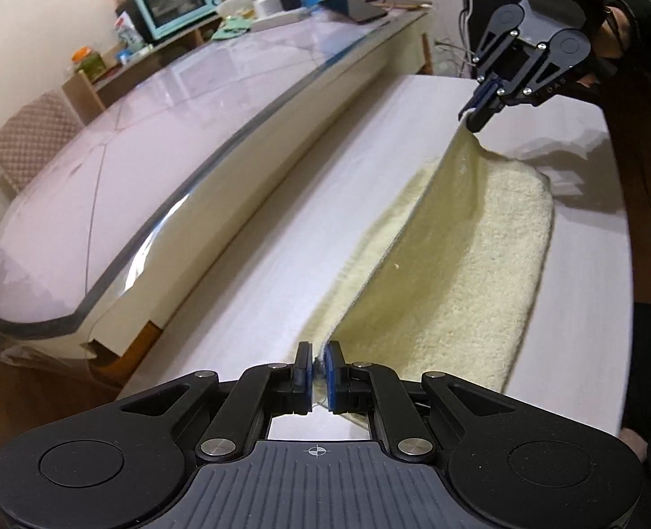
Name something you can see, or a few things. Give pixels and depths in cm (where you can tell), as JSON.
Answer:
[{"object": "white table", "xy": [248, 287], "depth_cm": 30.6}, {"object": "dark sleeve", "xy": [637, 19]}, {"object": "teal oven", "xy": [172, 0], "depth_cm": 108.0}, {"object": "pale yellow towel", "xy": [471, 265], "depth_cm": 24.2}, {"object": "long curved glass-topped counter", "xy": [136, 152]}]

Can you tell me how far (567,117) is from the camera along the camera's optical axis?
344mm

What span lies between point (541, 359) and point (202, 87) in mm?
591

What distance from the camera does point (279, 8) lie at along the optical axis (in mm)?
691

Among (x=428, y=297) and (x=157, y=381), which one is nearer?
(x=428, y=297)

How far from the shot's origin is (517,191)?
26.9 centimetres

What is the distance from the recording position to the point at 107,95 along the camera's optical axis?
39.93 inches

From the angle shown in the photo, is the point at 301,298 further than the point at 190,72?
No

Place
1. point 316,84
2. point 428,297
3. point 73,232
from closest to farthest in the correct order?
point 428,297, point 73,232, point 316,84

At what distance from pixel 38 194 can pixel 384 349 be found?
2.247 feet

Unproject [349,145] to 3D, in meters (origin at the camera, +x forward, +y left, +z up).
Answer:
(0.409, -0.031, 0.152)

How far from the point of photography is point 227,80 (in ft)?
1.517

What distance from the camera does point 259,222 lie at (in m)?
0.359

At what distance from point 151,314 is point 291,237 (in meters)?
0.157

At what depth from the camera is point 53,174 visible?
0.503 meters

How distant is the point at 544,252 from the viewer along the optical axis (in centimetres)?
23.7

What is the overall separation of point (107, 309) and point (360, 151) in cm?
32.5

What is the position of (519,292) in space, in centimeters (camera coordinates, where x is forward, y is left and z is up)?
(22.1, -14.5, -2.0)
